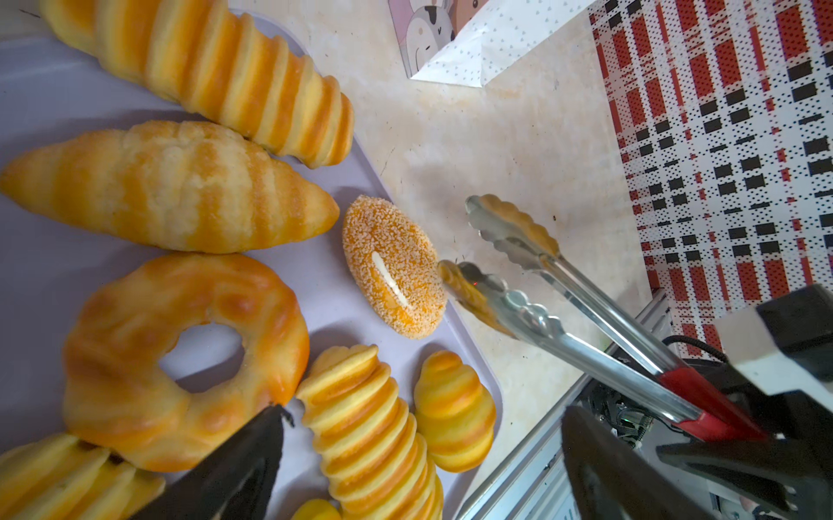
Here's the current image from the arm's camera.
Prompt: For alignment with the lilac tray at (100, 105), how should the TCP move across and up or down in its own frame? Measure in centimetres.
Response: left by 17.0 cm; up by 8.5 cm

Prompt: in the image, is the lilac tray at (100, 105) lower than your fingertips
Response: no

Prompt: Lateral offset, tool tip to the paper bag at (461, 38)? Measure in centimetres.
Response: right by 3.7 cm

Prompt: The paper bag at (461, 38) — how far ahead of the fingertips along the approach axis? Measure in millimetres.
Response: 240 mm

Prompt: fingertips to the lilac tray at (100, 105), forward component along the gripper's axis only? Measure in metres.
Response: 0.114 m

